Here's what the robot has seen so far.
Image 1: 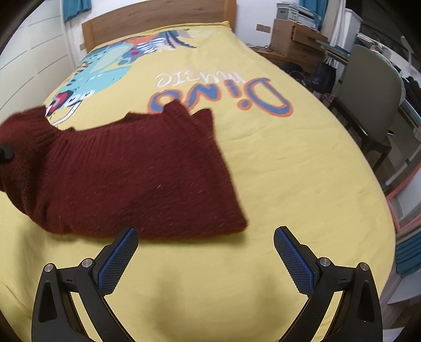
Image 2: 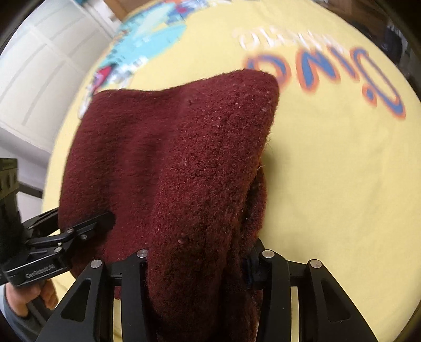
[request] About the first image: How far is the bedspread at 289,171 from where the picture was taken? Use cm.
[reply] 22.7cm
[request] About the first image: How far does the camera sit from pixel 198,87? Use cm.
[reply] 35.4cm
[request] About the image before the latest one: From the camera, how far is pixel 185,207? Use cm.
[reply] 18.1cm
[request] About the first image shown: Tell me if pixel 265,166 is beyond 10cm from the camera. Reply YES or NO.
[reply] YES
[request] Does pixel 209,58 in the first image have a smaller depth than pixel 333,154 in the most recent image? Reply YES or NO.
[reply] NO
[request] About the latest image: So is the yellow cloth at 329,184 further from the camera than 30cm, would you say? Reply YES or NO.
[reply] NO
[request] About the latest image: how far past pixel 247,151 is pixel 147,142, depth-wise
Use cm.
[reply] 6.6cm
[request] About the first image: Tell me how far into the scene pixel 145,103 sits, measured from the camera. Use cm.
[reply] 32.3cm
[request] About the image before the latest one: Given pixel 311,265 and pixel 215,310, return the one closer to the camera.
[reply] Pixel 311,265
